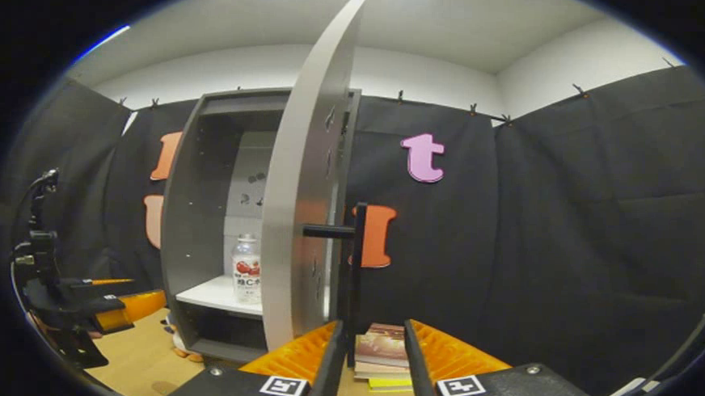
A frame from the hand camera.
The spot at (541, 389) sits forty millimetres from the camera.
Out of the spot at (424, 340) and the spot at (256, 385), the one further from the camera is the spot at (424, 340).
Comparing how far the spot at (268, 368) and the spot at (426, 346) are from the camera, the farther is the spot at (426, 346).
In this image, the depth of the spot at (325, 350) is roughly ninety-three millimetres.
